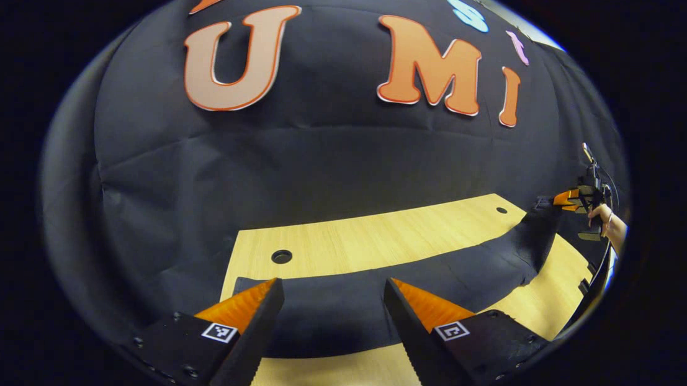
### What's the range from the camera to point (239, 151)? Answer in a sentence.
The depth is 38.6 cm.

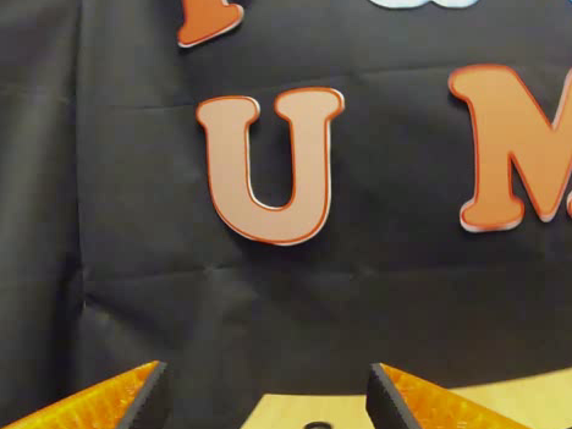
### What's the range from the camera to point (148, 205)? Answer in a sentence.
The depth is 64.4 cm.

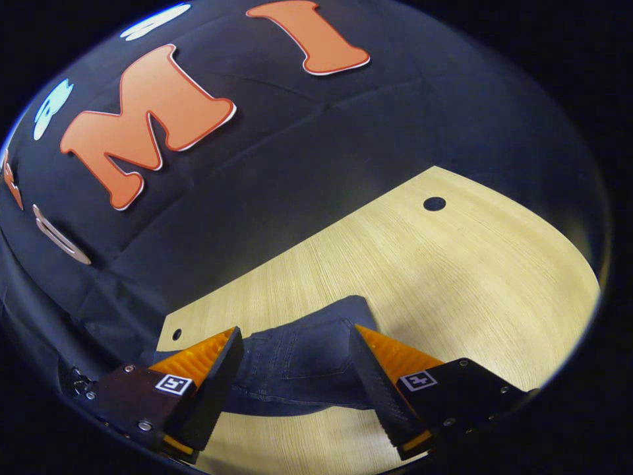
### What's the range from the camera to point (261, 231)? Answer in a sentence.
The depth is 49.9 cm.

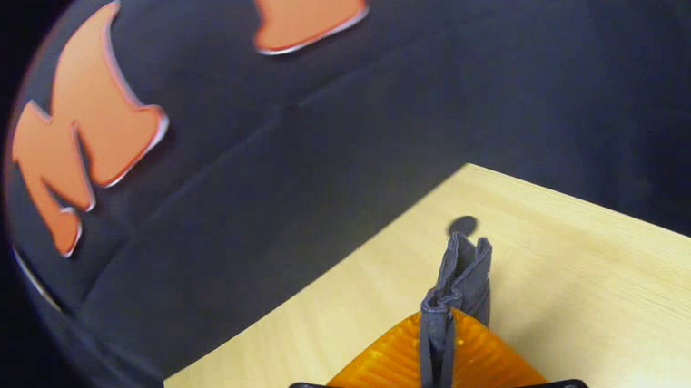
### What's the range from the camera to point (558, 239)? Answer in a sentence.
The depth is 25.2 cm.

